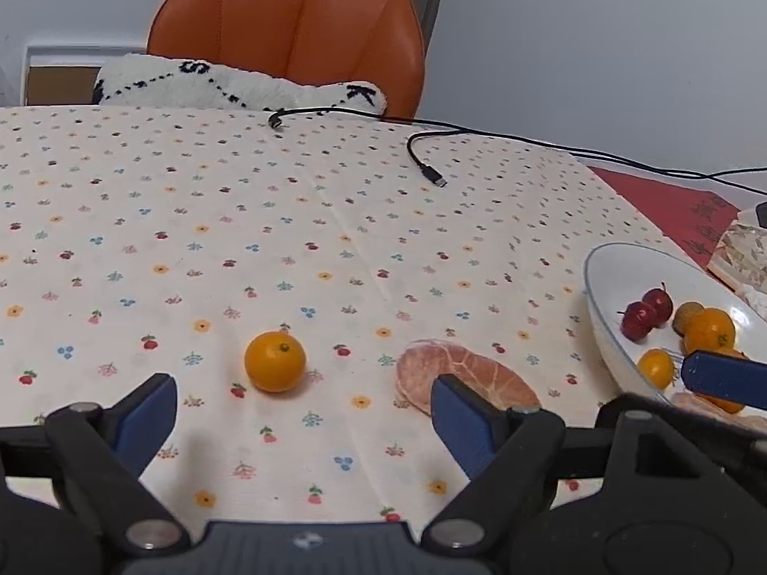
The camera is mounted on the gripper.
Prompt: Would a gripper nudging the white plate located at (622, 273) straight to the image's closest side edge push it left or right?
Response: right

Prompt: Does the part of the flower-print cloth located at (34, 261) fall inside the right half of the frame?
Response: no

